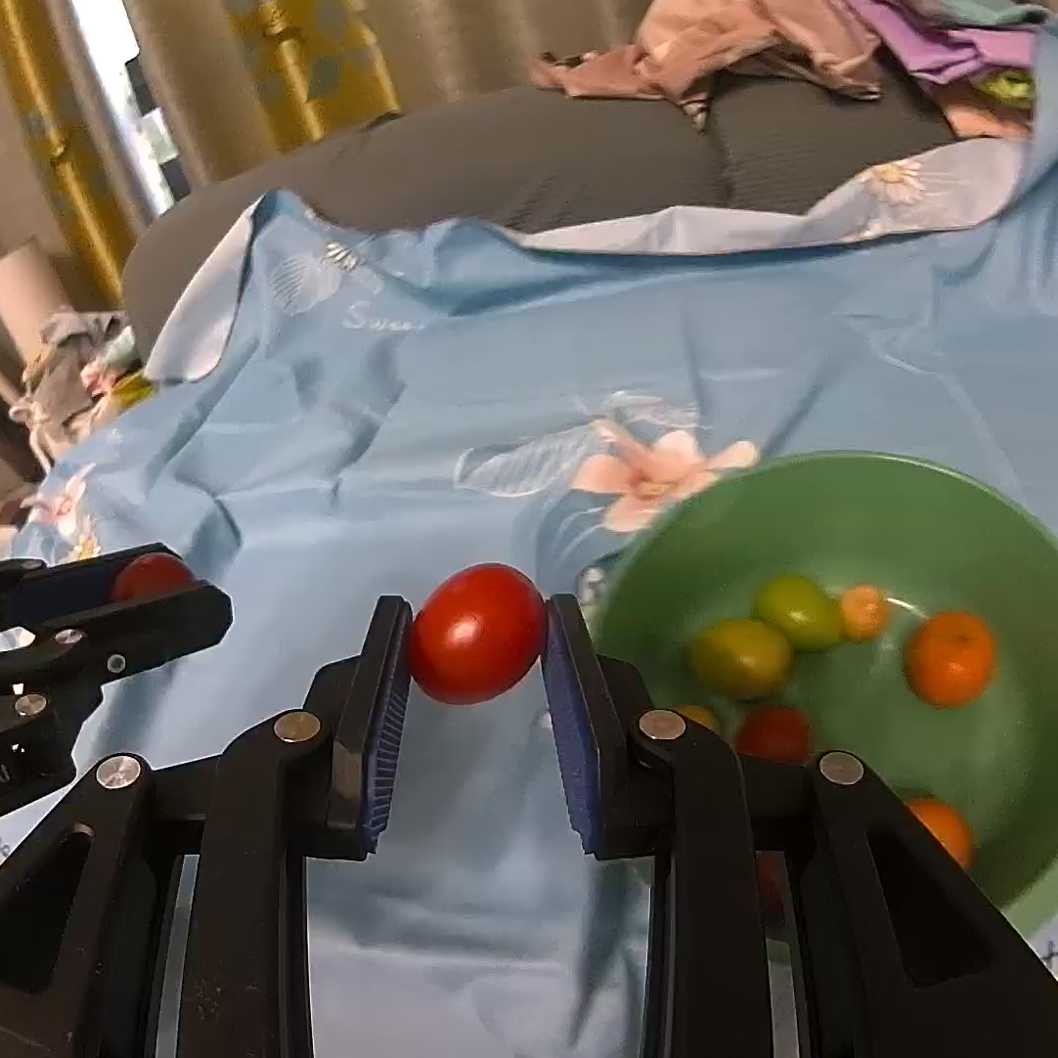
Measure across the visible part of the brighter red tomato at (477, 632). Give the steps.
Real size ≈ 2.7 cm
Edge pixels: (477, 566), (477, 703)
Size in pixels = 703 − 566 = 137 px
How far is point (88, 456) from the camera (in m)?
0.598
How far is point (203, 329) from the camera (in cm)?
68.2
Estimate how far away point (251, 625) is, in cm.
35.7
